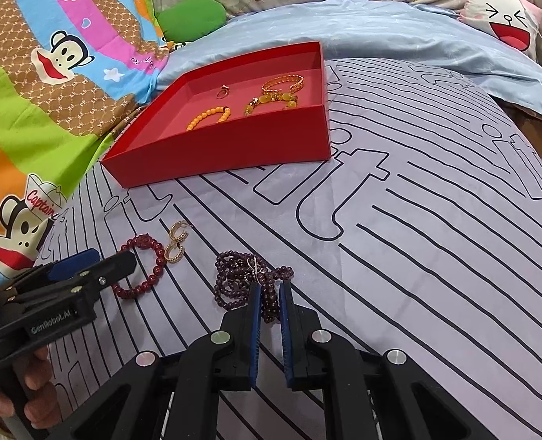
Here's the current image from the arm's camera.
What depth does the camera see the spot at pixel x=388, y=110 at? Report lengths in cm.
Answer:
~21.3 cm.
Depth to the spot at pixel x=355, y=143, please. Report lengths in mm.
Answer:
~194 mm.
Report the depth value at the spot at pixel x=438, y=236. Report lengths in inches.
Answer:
~4.9 in.
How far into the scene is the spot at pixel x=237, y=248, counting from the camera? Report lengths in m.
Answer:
~0.163 m.
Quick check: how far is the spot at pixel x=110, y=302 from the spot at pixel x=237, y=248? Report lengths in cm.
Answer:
~12.3 cm.
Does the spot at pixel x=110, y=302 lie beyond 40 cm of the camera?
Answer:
No.
